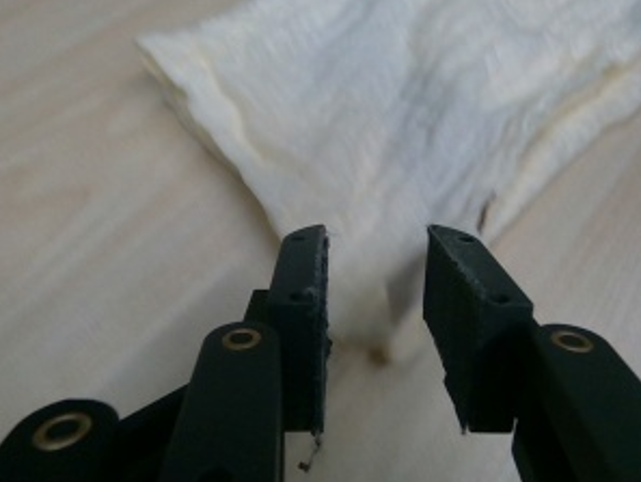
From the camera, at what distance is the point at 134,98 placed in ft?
0.564

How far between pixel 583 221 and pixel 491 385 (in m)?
0.114

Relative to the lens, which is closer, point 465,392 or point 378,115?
point 465,392

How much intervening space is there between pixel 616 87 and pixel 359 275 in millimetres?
146

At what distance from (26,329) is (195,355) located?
4.9 centimetres

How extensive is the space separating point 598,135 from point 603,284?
63 millimetres

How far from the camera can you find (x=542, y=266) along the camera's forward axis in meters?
0.156

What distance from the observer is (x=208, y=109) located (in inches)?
6.37

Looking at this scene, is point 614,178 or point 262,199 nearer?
point 262,199

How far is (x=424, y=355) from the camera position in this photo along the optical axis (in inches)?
5.49

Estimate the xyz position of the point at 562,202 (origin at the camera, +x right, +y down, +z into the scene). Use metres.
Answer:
(0.088, -0.014, 0.166)

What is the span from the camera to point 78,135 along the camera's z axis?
164mm

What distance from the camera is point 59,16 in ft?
0.606

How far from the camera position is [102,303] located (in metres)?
0.142

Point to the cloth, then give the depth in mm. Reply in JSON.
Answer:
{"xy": [441, 96], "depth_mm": 174}

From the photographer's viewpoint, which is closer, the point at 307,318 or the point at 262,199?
the point at 307,318

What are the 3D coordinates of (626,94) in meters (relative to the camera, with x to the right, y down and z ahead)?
(0.128, -0.062, 0.190)

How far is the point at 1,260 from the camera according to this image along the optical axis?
0.477 ft
